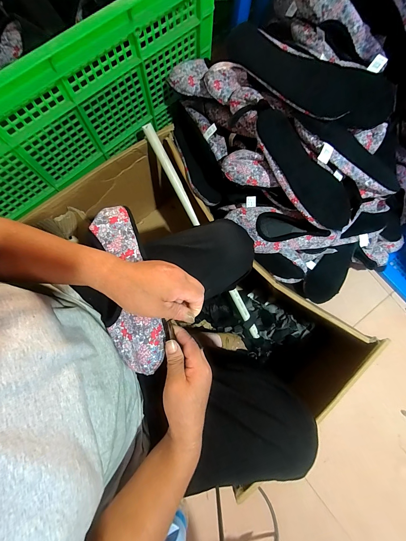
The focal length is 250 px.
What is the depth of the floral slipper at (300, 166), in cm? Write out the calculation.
Edge pixels: (257, 117), (347, 224)
Physical size across the view ≈ 27.0 cm
Apparent size = sqrt((347 - 257)^2 + (224 - 117)^2) = 140 px
Depth = focal length * physical size / apparent size = 250 * 27.0 / 140 = 48.2 cm
